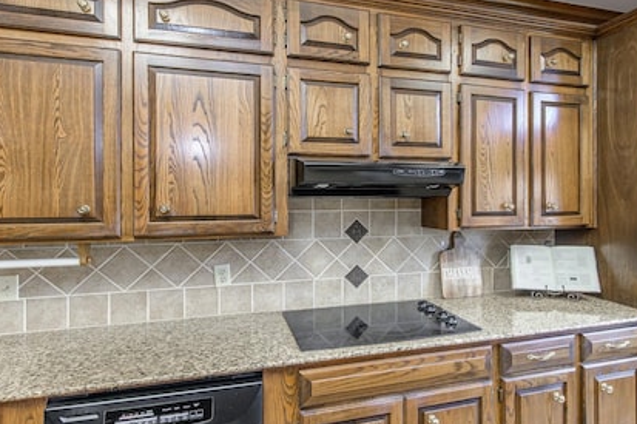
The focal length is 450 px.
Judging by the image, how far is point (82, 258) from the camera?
6.19 feet

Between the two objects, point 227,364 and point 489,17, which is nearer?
point 227,364

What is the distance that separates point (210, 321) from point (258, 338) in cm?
35

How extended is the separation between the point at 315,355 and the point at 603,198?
175 cm

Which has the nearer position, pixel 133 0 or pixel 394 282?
pixel 133 0

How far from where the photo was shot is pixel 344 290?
2.34 m

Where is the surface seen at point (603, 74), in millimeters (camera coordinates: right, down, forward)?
(1535, -737, 2233)

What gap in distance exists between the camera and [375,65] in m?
1.99

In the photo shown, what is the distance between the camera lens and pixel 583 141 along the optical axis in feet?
7.43

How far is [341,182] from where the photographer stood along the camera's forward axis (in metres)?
1.86

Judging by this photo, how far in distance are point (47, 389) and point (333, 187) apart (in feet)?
3.96

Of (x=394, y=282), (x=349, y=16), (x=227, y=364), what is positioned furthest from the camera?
(x=394, y=282)

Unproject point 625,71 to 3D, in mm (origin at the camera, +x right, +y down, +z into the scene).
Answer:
(1563, -714, 2103)

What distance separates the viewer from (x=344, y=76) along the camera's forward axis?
1.95 metres

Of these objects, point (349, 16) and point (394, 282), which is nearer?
point (349, 16)

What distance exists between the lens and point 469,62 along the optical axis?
2.09 m

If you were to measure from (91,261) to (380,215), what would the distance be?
136cm

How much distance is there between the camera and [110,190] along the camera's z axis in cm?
176

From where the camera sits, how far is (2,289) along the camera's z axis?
6.47 ft

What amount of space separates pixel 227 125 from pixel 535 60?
5.19 feet

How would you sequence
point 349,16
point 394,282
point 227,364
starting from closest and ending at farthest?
point 227,364, point 349,16, point 394,282

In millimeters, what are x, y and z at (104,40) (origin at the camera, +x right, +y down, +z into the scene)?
(-791, -645, 1737)

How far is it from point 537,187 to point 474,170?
15.3 inches
